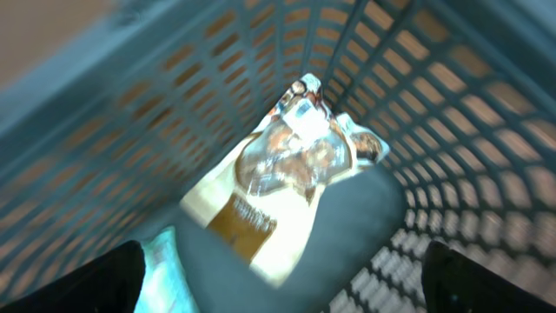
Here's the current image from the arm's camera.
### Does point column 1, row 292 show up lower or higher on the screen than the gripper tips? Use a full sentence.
Point column 1, row 292 is lower in the picture.

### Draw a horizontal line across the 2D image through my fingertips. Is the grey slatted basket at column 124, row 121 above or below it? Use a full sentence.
In the 2D image, the grey slatted basket at column 124, row 121 is above the fingertips.

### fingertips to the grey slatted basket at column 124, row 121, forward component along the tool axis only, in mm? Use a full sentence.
Along where the gripper points, the separation between its tips and the grey slatted basket is 101 mm.

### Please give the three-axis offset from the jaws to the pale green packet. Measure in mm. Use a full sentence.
The hand-frame displacement from the fingertips to the pale green packet is 127 mm to the left, 207 mm down and 143 mm forward.

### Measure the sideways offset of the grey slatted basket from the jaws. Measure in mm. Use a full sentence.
The TCP must translate sideways to align with the grey slatted basket, by 99 mm to the left.

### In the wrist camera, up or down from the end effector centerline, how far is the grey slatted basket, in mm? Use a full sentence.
The up/down move of the end effector in its own frame that lines it up with the grey slatted basket is 14 mm up.

